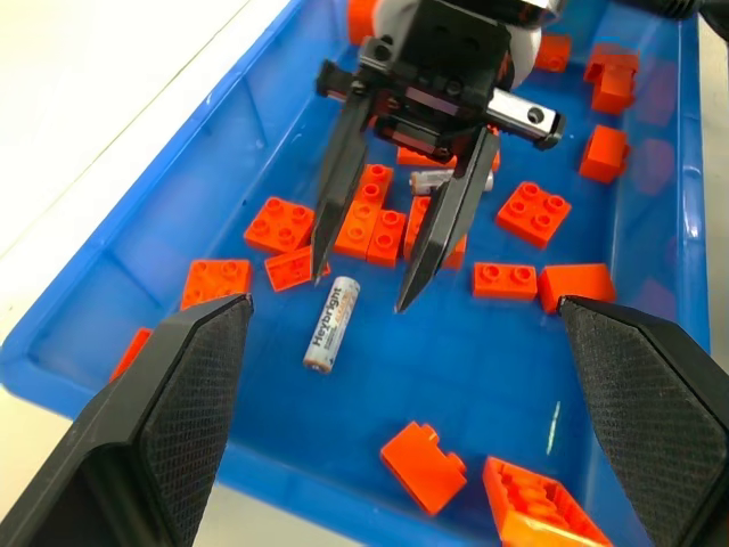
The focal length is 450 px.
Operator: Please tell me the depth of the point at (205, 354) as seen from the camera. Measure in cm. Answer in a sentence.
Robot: The camera sees the point at (205, 354) at a depth of 7.5 cm.
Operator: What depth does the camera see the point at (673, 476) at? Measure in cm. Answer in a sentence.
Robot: The point at (673, 476) has a depth from the camera of 6.4 cm.
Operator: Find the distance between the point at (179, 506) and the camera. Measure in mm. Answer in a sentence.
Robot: Relative to the camera, the point at (179, 506) sits at a depth of 65 mm.
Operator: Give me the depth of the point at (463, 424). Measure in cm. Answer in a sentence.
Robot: In camera coordinates, the point at (463, 424) has a depth of 19.2 cm.
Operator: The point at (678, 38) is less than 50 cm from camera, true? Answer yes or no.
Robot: Yes.
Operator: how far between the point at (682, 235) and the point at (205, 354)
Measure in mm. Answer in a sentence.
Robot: The Euclidean distance from the point at (682, 235) to the point at (205, 354) measures 185 mm.
